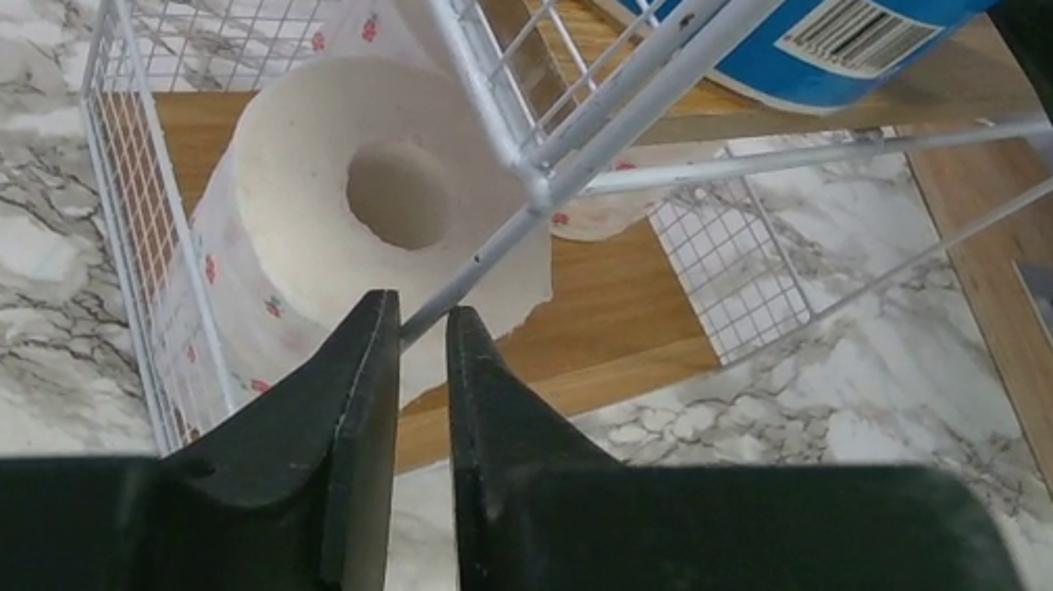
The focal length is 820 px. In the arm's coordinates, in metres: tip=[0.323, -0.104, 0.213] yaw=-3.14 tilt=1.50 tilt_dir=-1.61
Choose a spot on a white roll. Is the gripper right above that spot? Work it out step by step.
White roll: at (288, 196)
Spot straight below the gripper: (424, 327)
Error right in the image ≈ -0.013 m
Error up in the image ≈ 0.071 m
Image right, in the arm's axes = (cos(yaw), sin(yaw)) = (cos(-3.14), sin(-3.14)) = (-1.000, -0.002)
Image up, in the arm's axes = (-sin(yaw), cos(yaw)) = (0.002, -1.000)
Move = error right · image right + error up · image up = -0.013 · (-1.000, -0.002) + 0.071 · (0.002, -1.000) = (0.013, -0.071) m
Target = tip + move = (0.323, -0.104) + (0.013, -0.071) = (0.336, -0.175) m
Length of the move = √(0.013² + (-0.071)²) = 0.072 m
Lined up (within 0.02 m)? 0.072 ≥ 0.02, so no
